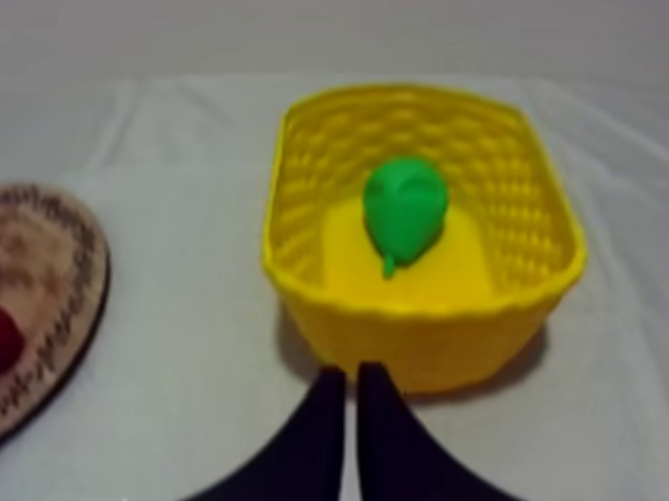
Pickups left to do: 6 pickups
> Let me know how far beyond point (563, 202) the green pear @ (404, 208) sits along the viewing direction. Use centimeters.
7.9 cm
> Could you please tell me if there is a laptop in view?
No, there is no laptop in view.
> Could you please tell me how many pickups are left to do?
6 pickups
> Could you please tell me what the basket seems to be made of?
Plastic, it seems
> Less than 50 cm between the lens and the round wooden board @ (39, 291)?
yes
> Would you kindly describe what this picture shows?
A yellow basket holding a green, pear-shaped object sits on a white cloth, with part of a round, patterned brown item and something red at the left and dark gripper fingers at the bottom.
